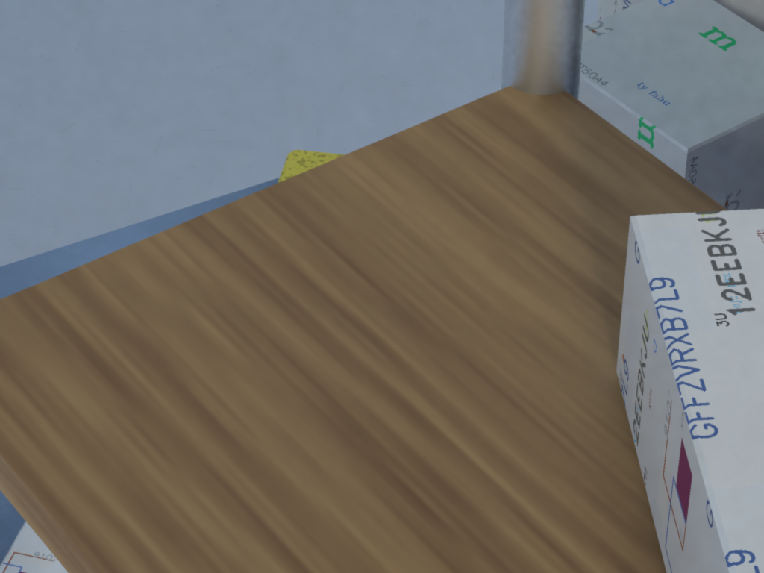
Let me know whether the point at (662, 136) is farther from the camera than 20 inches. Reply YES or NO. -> YES
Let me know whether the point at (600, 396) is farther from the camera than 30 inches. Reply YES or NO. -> NO
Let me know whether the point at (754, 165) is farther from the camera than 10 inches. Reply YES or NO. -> YES
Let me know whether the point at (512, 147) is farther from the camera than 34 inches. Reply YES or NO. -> NO
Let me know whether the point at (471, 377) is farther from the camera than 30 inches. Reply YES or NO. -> NO
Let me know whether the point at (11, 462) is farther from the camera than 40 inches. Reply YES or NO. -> NO
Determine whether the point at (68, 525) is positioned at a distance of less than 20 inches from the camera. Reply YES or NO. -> YES
